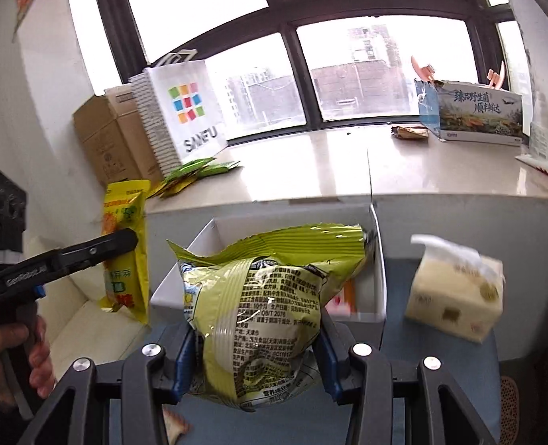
spatial distance the surface at [175, 95] to the surface at [242, 100] - 29.6 cm
range to the surface at [175, 95] - 70.5 cm
the surface at [376, 247] vs the surface at [296, 422] nearer camera - the surface at [296, 422]
depth separation the surface at [403, 187] to the surface at [242, 100] - 55.7 cm
the surface at [296, 422] → the surface at [403, 187] length - 36.9 cm
the surface at [376, 247] distance from the surface at [293, 332] - 24.5 cm
the surface at [300, 275] z distance from camera - 9.0 cm
the surface at [293, 332] camera depth - 7.9 cm
